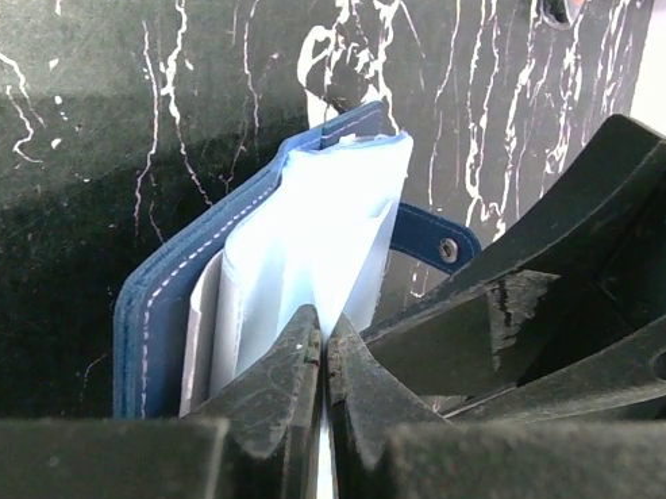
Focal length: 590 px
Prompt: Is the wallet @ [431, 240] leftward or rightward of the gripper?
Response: Hmm, right.

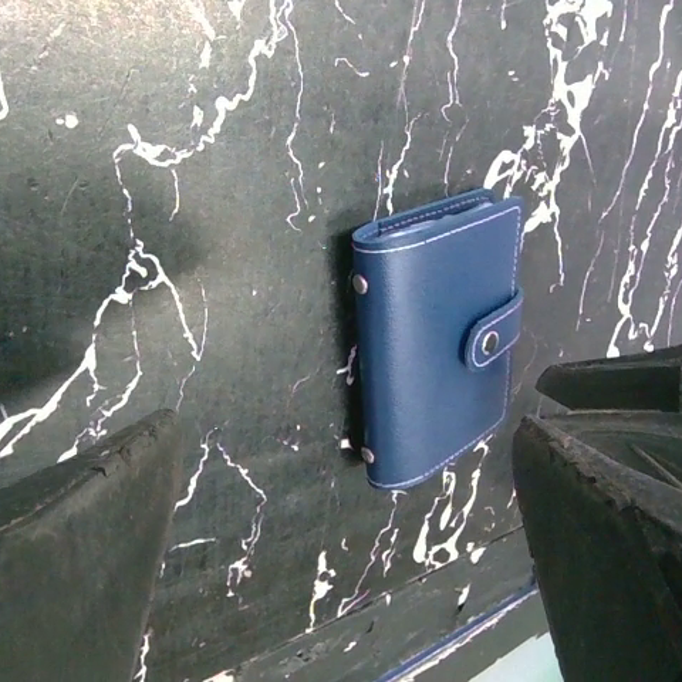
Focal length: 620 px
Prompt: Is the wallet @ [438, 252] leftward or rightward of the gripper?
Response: Hmm, right.

